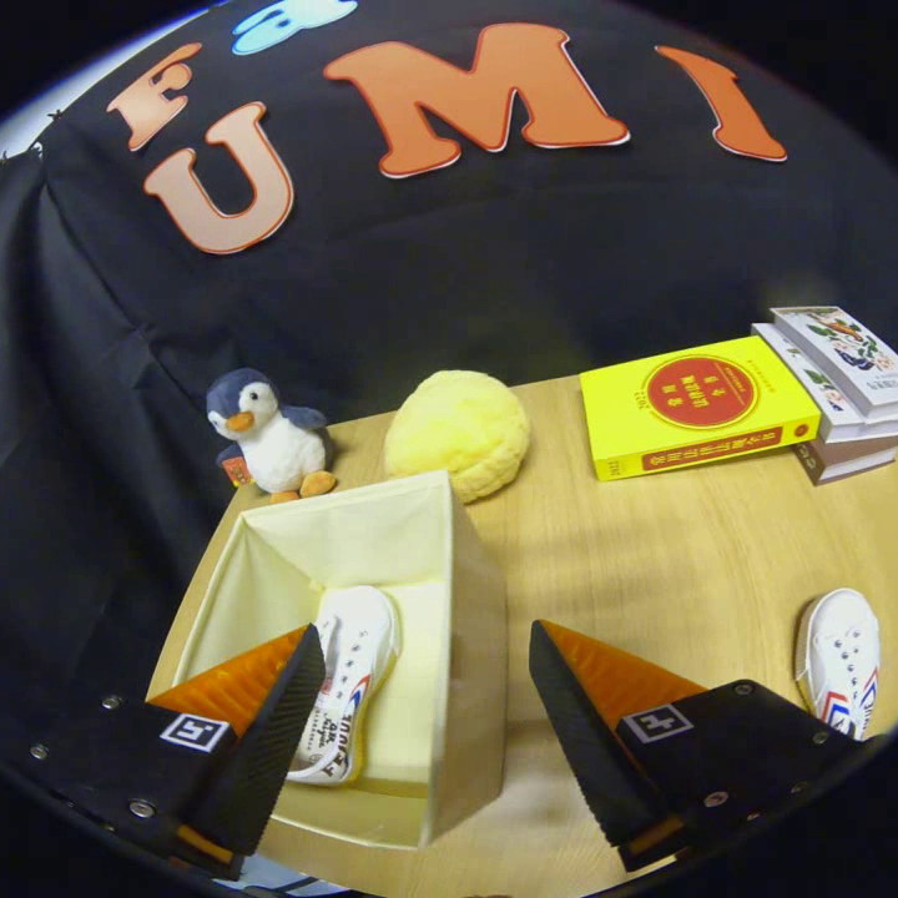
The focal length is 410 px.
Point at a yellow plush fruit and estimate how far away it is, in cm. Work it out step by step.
Location: (460, 425)
Edges: (398, 411), (523, 455)
Apparent span = sqrt((523 - 398)**2 + (455 - 411)**2) = 133 px
Actual span ~ 14.2 cm
Depth = focal length * actual span / apparent span = 410 * 14.2 / 133 = 43.8 cm
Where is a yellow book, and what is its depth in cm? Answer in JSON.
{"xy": [704, 403], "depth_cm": 36.6}
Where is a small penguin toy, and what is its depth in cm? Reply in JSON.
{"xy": [272, 432], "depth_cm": 52.6}
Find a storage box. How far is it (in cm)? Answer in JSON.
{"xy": [383, 534], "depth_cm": 32.8}
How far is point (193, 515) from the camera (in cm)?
87.3
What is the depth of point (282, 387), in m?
0.818
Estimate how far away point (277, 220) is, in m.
0.525
